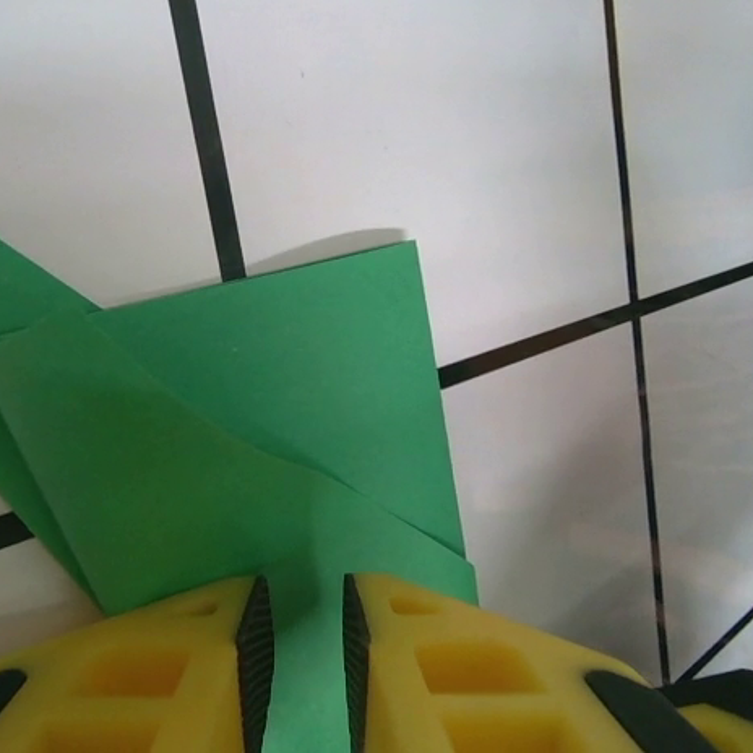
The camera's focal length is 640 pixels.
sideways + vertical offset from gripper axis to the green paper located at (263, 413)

0.2 inches to the left; 1.0 inches up

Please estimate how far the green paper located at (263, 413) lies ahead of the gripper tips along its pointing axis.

0.4 inches

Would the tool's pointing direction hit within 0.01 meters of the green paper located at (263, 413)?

No

